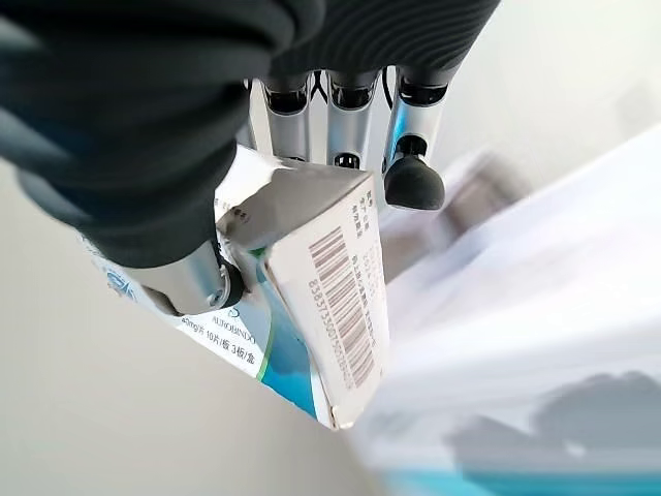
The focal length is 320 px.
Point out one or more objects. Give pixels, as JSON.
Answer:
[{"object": "box", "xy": [322, 295]}]

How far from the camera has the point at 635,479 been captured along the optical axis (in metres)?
0.243

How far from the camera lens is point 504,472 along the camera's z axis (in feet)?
1.109

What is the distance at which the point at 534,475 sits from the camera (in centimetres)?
31.1

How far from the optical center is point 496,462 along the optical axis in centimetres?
34.3
